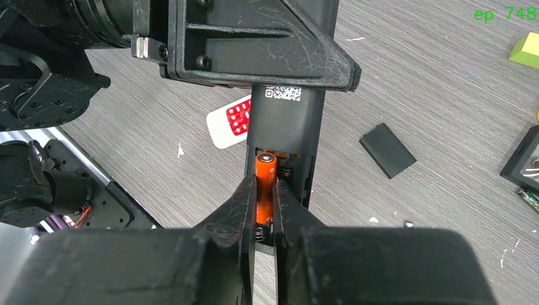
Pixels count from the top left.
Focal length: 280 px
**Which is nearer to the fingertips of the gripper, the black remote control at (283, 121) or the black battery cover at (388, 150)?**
The black remote control.

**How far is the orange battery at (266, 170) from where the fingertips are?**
2.0 cm.

